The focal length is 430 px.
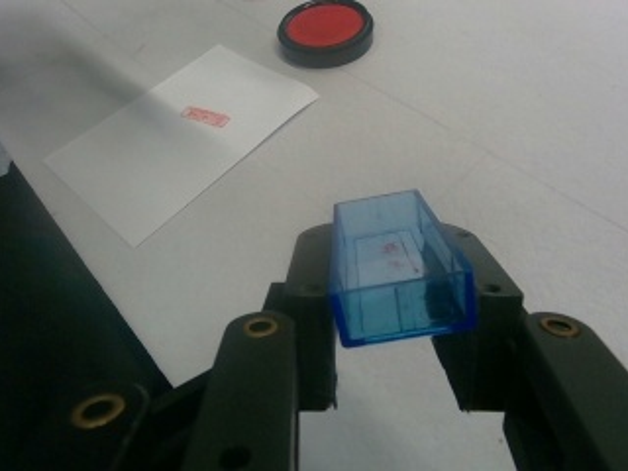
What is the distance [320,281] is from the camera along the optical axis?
0.083 m

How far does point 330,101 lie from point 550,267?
0.545ft

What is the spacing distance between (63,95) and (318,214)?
221 mm

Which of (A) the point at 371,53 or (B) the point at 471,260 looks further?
(A) the point at 371,53

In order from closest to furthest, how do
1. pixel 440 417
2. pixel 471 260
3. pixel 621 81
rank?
1. pixel 471 260
2. pixel 440 417
3. pixel 621 81

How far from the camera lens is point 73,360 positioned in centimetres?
21.1

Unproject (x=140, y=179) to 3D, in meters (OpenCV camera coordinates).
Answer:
(-0.102, -0.033, 0.260)

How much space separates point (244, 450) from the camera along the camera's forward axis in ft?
0.160

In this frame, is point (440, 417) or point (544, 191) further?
point (544, 191)

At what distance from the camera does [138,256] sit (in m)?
0.230

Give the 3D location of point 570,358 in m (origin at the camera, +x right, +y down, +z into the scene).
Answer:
(0.038, 0.018, 0.060)

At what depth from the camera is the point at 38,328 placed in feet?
0.725

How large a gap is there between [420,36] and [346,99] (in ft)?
0.277

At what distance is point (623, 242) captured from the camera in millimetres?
193

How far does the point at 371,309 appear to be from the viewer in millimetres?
76

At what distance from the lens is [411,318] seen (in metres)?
0.075

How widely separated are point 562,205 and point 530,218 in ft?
0.063

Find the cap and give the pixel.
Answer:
(399, 267)
